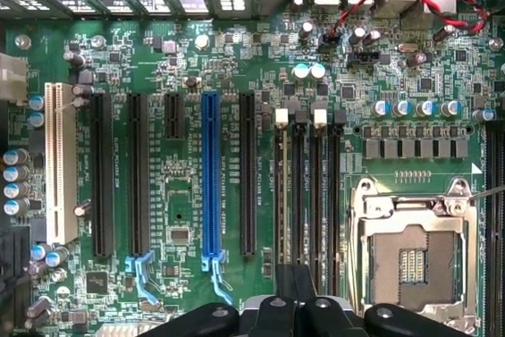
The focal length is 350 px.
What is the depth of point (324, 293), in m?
0.20
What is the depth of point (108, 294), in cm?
20.2
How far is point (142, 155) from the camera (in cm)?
19.9
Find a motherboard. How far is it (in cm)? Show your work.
Pixel: (206, 154)
Opposite edges: (27, 188), (484, 171)
Span in pixels = √((484 − 27)² + (188 − 171)²) = 457 px
Real span ≈ 26.6 cm
Depth = focal length × real span ÷ span in pixels = 350 × 26.6 ÷ 457 = 20.4 cm
